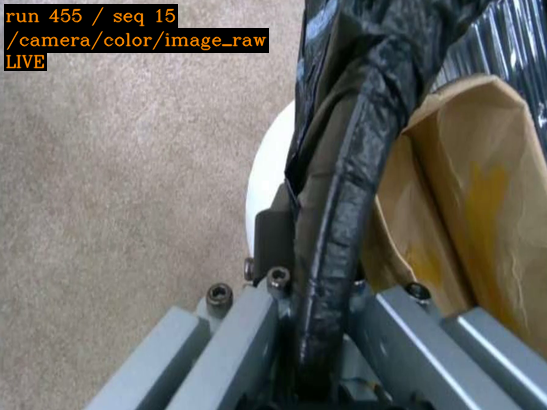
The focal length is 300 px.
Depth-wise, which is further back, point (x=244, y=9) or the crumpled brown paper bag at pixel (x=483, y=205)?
point (x=244, y=9)

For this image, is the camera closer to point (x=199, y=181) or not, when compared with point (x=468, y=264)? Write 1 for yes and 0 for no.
0

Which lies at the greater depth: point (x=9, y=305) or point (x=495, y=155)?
point (x=9, y=305)

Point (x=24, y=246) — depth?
34.9 cm

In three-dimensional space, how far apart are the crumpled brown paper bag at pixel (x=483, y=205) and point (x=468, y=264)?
2.3 cm

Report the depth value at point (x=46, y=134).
38.8 cm

